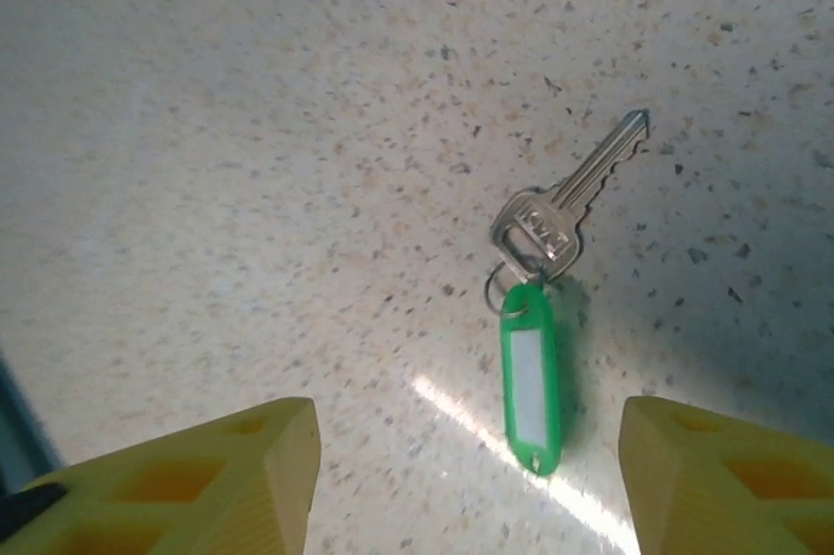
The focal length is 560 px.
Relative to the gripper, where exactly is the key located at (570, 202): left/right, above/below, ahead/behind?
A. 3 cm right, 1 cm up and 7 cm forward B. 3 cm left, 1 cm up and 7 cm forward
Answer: A.
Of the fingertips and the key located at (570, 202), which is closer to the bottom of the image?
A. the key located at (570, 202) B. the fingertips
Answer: B.
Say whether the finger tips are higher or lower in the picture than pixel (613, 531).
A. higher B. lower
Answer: A.
